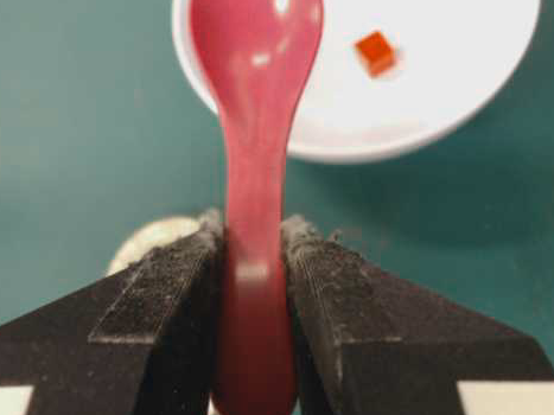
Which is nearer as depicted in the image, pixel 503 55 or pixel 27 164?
pixel 503 55

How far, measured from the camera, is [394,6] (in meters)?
0.396

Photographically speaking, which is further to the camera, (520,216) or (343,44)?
(343,44)

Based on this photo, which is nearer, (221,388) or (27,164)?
(221,388)

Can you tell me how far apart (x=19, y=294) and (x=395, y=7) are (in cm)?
23.8

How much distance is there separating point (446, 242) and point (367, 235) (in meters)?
0.036

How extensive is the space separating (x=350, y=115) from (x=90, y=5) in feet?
0.567

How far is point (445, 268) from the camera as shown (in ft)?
1.154

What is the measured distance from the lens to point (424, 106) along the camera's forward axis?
0.364m

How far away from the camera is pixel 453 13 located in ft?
1.230

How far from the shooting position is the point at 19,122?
41.8cm

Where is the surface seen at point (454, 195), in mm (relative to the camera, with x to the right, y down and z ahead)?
(84, -6, 364)

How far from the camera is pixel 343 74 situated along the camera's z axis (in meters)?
0.388

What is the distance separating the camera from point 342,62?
39.1 cm

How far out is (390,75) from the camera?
0.382m

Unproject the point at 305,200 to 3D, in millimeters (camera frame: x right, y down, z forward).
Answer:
(14, -3, 376)

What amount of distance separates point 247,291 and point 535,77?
0.896 ft
